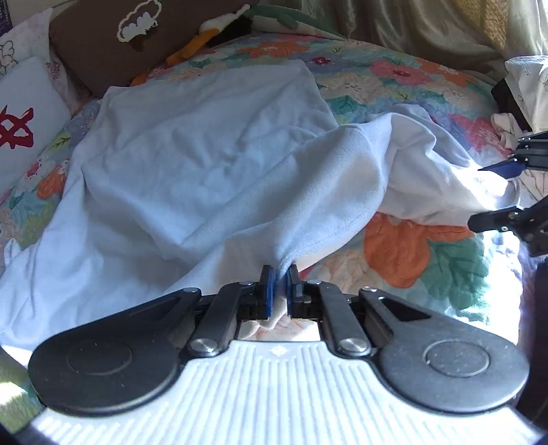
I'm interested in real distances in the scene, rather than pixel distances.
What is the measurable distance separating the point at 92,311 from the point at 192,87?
0.459 meters

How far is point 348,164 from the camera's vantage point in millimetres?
173

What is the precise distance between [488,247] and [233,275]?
0.240 metres

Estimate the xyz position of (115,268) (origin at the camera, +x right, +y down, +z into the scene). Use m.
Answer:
(-0.169, 0.059, 0.225)

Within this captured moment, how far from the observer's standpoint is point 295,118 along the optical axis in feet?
1.180

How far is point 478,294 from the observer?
0.166 metres

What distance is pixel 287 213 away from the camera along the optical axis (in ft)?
0.543

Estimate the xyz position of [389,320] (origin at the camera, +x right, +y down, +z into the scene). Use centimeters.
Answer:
(3.5, 3.3, 6.9)

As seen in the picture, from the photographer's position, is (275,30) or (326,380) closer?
(326,380)

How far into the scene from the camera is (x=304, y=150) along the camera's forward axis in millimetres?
197

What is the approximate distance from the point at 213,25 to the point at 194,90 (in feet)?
1.107

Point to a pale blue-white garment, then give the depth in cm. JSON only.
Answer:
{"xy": [206, 154], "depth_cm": 32.4}

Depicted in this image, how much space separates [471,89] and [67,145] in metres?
0.955

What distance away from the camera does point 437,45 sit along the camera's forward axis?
22.75 inches

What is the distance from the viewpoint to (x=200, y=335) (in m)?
0.064

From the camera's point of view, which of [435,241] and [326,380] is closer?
[326,380]

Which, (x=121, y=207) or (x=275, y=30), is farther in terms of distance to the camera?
(x=275, y=30)

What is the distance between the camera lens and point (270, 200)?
0.199 metres

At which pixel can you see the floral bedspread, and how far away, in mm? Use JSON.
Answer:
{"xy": [411, 246], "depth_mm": 212}

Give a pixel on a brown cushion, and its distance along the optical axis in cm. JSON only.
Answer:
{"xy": [113, 45], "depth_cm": 44.2}
